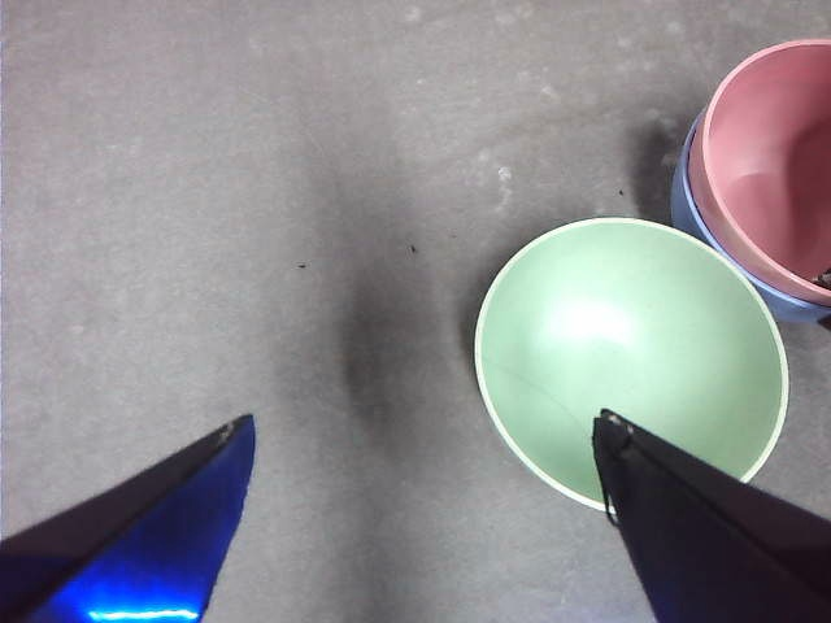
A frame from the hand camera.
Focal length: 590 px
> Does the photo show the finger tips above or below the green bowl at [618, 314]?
Below.
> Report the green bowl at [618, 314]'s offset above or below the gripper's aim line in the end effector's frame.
5.3 centimeters down.
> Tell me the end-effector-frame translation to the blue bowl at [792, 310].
19.3 centimeters right, 3.7 centimeters down, 17.8 centimeters forward.
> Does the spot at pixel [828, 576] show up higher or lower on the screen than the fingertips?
Lower.
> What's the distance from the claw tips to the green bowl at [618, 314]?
25.1 centimeters.
